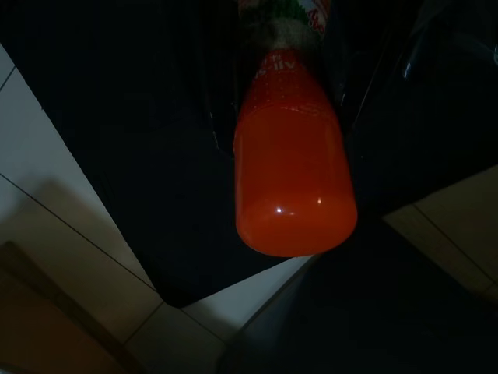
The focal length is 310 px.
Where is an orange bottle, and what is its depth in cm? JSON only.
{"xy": [296, 171], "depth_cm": 6.2}
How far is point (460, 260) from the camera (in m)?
0.76
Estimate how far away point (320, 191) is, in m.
0.06
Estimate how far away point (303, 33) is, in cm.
8.1
